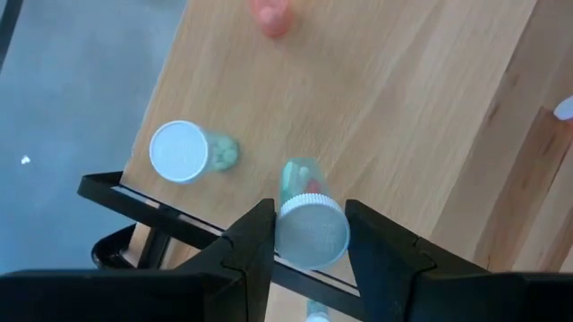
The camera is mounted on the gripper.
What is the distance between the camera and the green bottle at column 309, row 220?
about 9.4 cm

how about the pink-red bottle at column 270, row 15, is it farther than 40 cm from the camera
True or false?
false

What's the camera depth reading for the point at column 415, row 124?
about 17.1 cm

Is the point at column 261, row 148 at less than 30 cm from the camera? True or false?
true

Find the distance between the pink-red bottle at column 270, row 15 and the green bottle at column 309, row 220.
about 13.3 cm

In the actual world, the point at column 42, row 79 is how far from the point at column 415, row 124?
about 165.0 cm

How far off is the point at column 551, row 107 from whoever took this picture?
about 29.8 cm

